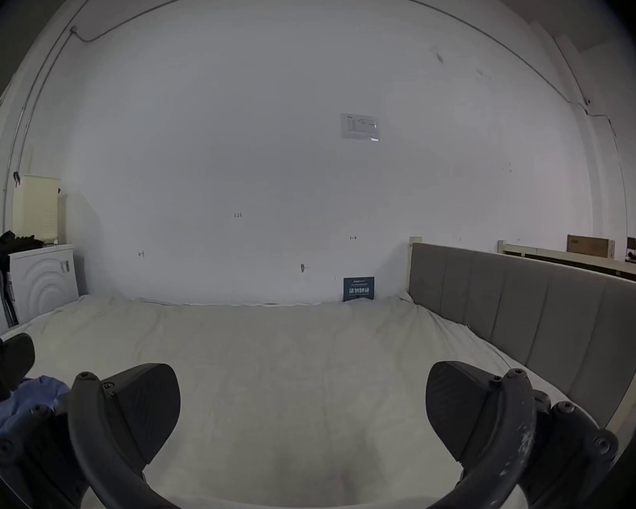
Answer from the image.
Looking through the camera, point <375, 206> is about 117.9 centimetres away.
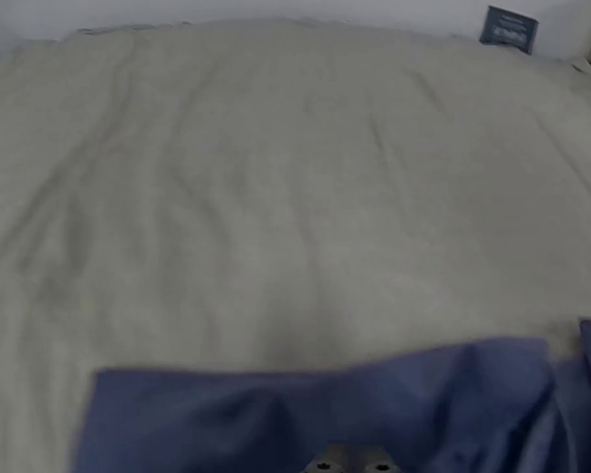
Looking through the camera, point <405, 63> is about 53.9 centimetres away.
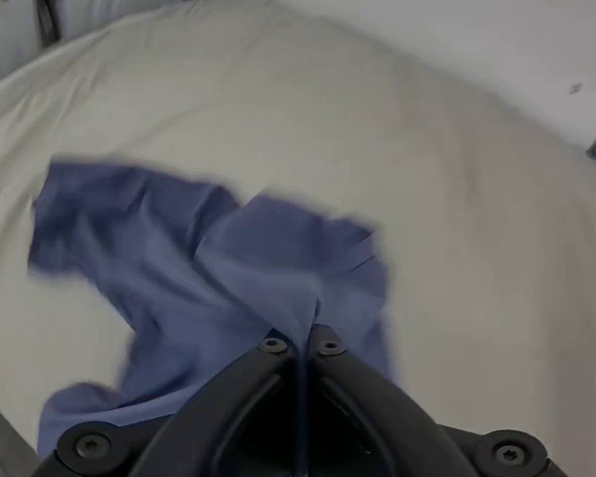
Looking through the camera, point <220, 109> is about 38.8 centimetres away.
